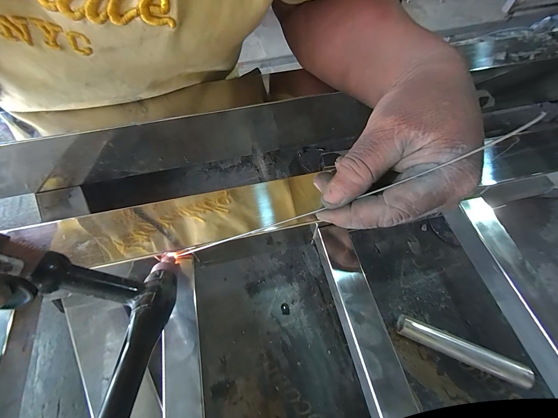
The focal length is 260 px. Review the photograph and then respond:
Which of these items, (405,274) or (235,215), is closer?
(405,274)

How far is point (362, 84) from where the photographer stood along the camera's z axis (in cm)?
22.8

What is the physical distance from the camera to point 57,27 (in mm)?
166

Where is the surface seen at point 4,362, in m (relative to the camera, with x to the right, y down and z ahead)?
(-0.189, 0.106, 0.174)

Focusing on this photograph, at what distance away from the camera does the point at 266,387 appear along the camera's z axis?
25.8 cm

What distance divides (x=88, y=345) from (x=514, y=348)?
1.350ft

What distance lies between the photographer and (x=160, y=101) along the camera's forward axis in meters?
0.275

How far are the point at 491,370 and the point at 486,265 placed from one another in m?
0.122

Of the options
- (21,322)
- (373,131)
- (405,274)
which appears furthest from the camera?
(405,274)

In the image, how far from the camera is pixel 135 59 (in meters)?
0.198

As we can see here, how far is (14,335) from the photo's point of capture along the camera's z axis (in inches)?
7.28

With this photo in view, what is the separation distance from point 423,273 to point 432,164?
0.215m

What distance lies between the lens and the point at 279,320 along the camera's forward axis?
287 mm

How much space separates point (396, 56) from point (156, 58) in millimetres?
188

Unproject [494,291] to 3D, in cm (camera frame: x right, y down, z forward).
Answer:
(18.0, 6.9, 21.6)

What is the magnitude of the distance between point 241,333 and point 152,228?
202mm

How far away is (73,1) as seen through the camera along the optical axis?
0.483 ft

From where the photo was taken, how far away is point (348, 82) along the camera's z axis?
239mm

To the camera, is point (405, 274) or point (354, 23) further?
point (405, 274)

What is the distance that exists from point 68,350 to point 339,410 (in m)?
0.284

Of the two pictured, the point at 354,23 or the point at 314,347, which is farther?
the point at 314,347

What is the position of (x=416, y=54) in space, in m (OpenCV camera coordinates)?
(0.101, -0.113, 0.189)

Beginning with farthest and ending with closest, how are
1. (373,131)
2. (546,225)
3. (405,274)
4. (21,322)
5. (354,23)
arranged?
1. (546,225)
2. (405,274)
3. (354,23)
4. (21,322)
5. (373,131)
